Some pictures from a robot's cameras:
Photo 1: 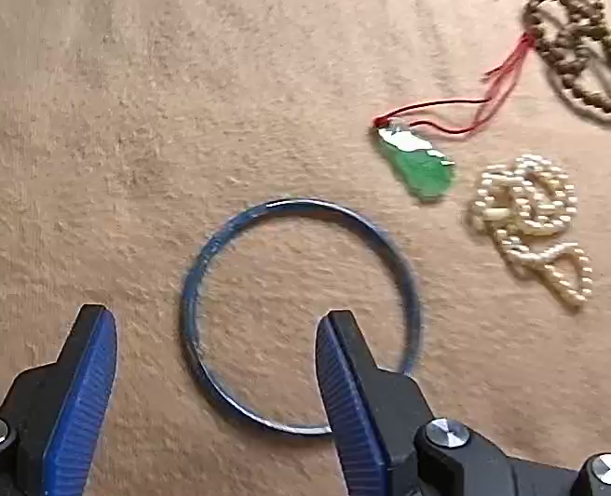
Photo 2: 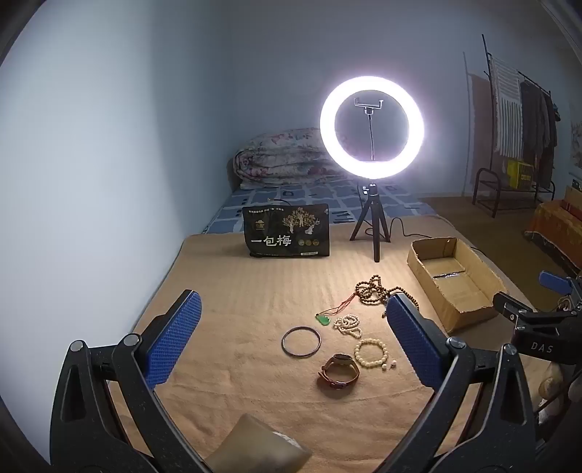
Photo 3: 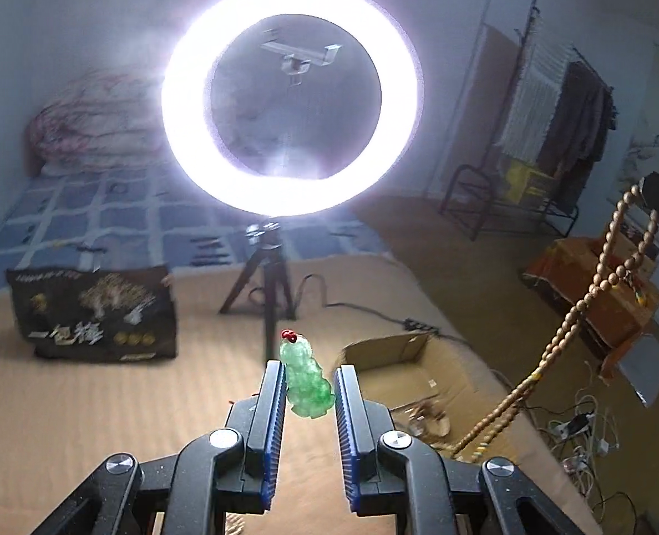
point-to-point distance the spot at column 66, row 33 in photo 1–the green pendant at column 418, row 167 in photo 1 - 13cm
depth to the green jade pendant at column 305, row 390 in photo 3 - 11cm
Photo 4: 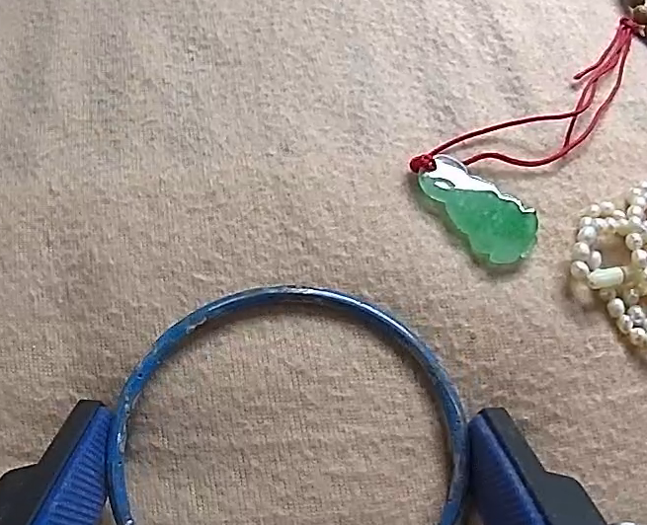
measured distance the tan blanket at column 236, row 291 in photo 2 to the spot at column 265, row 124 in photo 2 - 146cm
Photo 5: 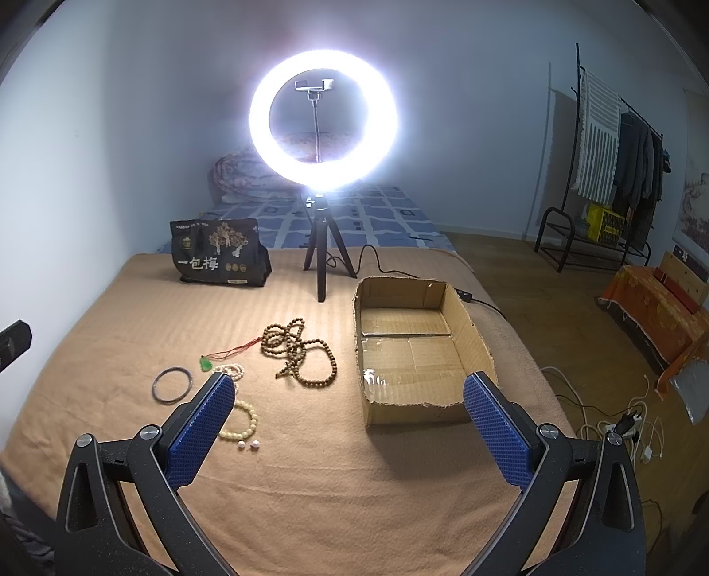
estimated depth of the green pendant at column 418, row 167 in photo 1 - 19cm
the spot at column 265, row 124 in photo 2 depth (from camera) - 160cm
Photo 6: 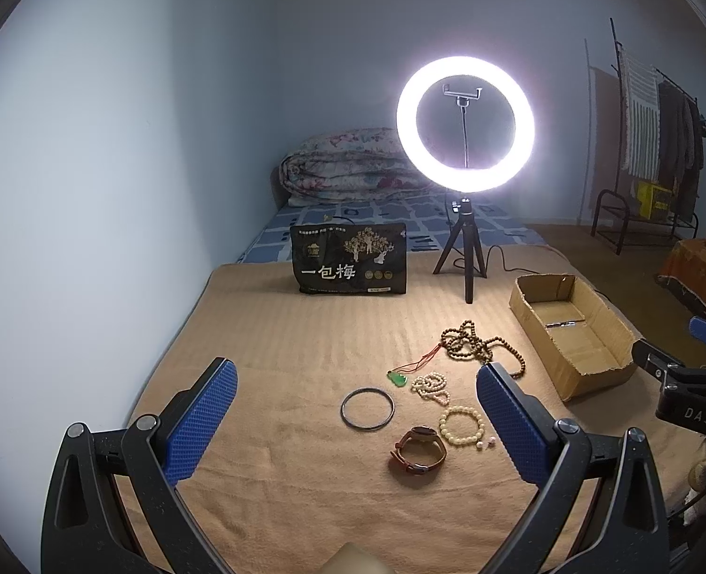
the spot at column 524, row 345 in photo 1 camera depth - 18cm
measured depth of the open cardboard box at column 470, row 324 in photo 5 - 38cm
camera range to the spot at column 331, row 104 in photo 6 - 144cm
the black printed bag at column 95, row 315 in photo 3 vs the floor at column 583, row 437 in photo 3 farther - The floor
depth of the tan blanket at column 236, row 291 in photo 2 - 51cm
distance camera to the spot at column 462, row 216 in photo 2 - 145cm
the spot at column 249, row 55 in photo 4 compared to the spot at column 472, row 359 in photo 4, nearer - The spot at column 472, row 359 in photo 4
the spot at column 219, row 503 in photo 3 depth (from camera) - 6cm
